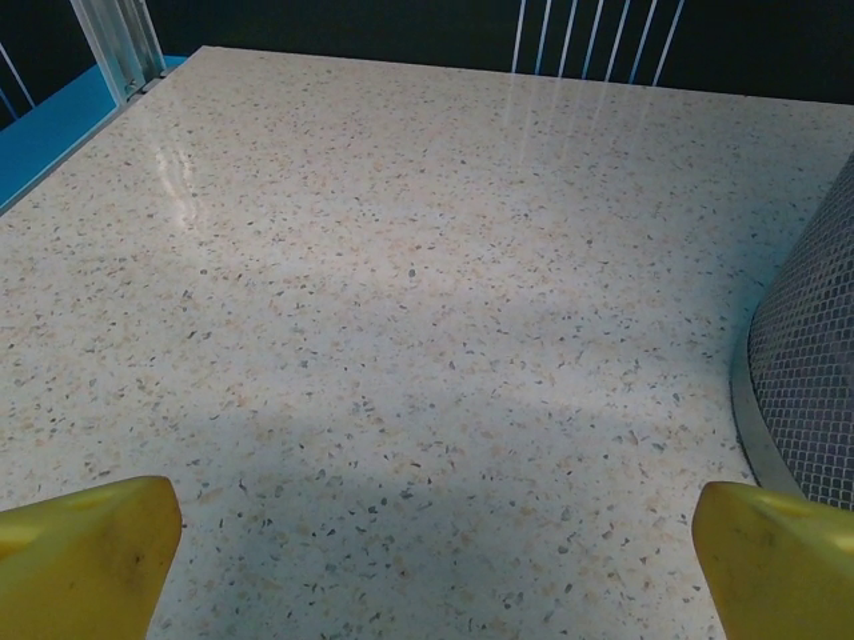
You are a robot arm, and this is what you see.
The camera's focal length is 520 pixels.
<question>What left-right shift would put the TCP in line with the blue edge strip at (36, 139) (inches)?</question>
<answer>Left: 10.7 inches.</answer>
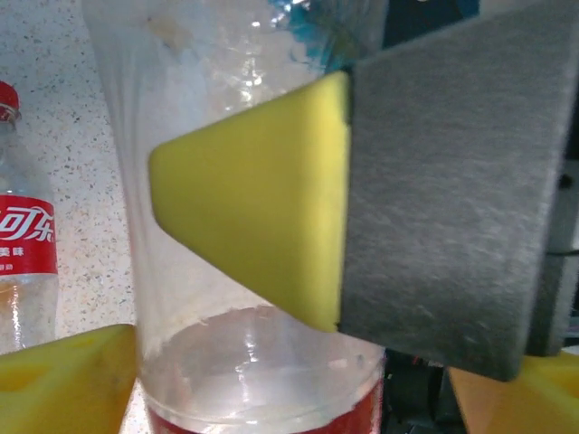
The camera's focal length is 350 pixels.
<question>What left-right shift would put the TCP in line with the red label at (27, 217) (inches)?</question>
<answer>Left: 6.1 inches.</answer>
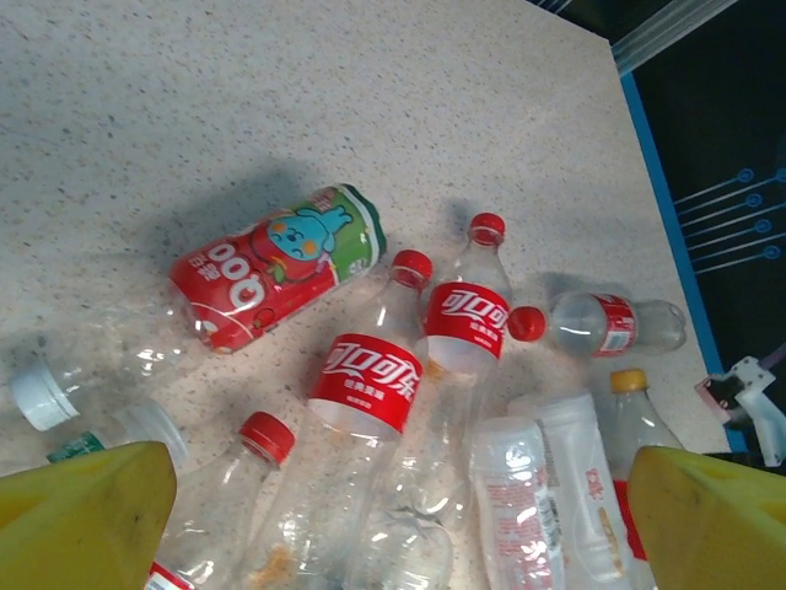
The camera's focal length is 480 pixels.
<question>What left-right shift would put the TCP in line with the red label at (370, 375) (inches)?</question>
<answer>Left: 0.7 inches.</answer>
